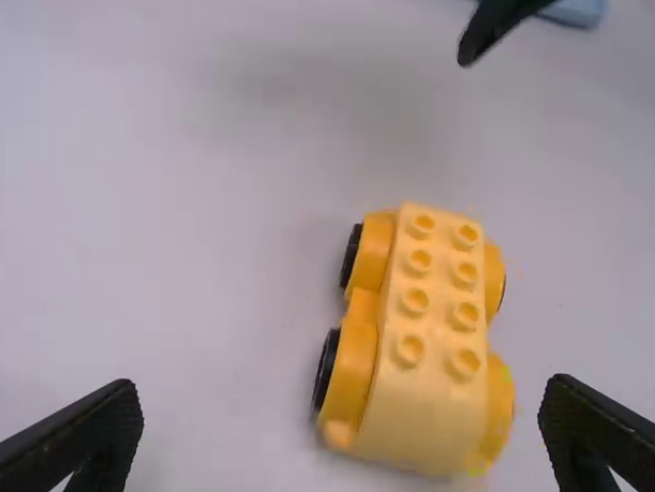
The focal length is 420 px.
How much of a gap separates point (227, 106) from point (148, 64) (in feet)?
0.19

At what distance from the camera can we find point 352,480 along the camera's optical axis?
0.431 feet

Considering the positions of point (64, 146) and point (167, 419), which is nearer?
point (167, 419)

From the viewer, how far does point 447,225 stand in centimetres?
14.8

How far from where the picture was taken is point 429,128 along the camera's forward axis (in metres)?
0.25

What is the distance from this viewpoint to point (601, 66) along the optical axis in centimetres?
34.3

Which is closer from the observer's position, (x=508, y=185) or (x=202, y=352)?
(x=202, y=352)

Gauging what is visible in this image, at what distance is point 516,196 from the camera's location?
0.740ft

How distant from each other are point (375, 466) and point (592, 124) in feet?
0.90

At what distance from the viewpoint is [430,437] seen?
0.365ft

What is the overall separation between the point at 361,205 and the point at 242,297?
7.5 cm

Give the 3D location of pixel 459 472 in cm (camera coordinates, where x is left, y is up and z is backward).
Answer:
(-3.8, -6.5, -11.7)

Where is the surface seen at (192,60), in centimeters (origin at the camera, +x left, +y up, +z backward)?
(8.1, 11.2, -25.4)

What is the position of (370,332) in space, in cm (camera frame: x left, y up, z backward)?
(-1.3, -2.6, -12.5)

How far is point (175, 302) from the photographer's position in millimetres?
159

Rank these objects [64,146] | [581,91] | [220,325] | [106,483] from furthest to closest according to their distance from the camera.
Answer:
[581,91]
[64,146]
[220,325]
[106,483]

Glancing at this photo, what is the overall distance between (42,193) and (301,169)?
0.11 m

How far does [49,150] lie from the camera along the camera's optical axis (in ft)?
0.64

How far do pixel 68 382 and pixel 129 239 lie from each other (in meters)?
0.06

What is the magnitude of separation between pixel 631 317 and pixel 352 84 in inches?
7.91

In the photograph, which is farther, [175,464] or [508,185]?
[508,185]

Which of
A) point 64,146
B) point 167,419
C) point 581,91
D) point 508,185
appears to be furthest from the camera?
point 581,91

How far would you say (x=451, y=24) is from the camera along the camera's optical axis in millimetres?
344
